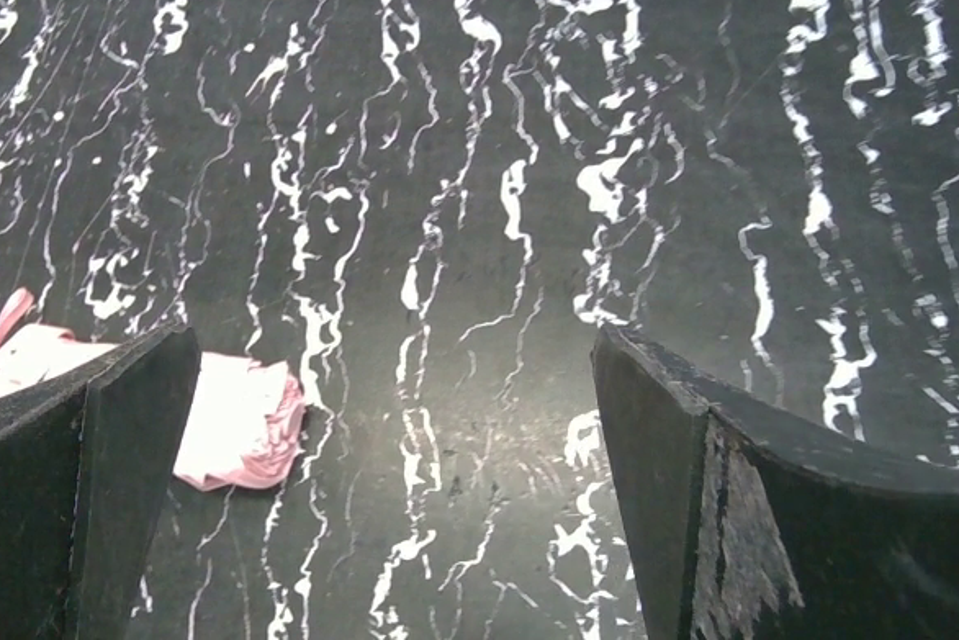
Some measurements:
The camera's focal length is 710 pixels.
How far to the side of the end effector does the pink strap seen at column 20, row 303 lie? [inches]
9.4 inches left, approximately.
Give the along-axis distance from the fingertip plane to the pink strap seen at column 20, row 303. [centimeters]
Close to 17.3 centimeters.
